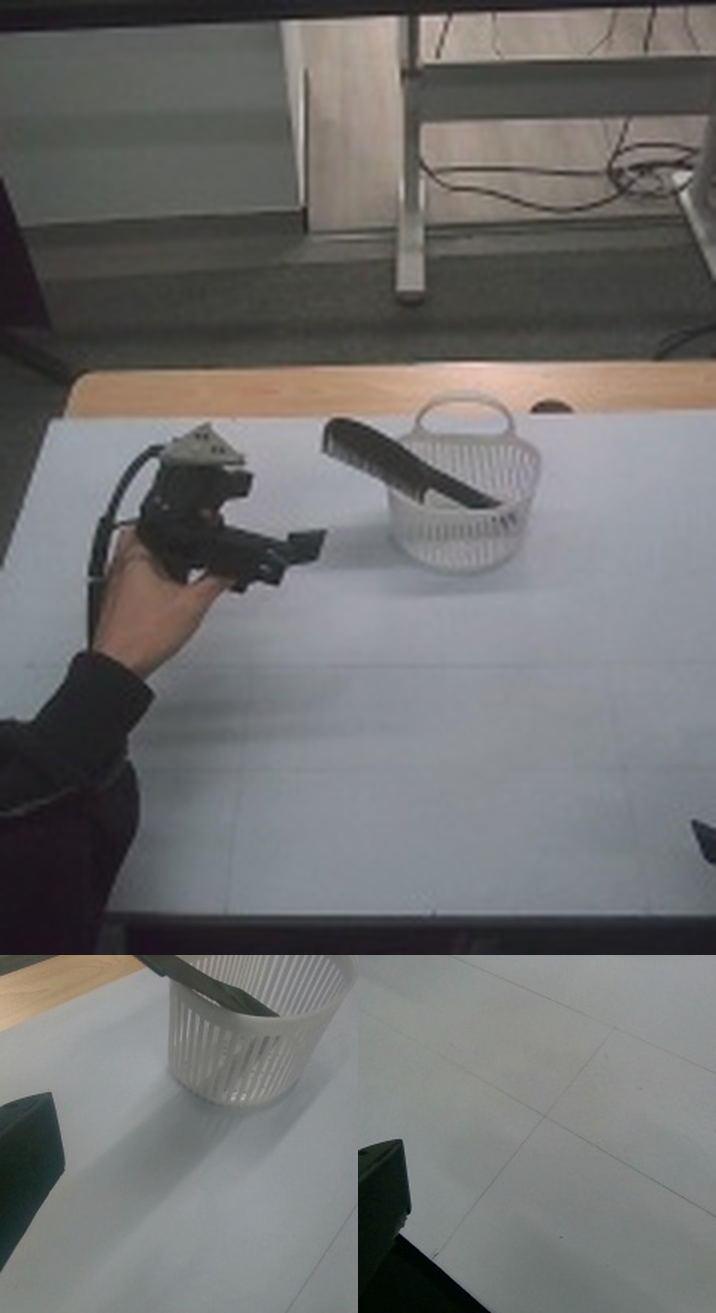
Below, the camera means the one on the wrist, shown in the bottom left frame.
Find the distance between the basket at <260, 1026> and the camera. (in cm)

17.5 cm

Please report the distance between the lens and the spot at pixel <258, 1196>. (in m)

0.218 m

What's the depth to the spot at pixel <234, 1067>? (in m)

0.209 m

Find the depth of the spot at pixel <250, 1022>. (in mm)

174 mm

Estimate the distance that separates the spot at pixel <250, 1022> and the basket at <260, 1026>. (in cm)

0.6 cm

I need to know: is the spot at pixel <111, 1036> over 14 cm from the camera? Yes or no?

yes

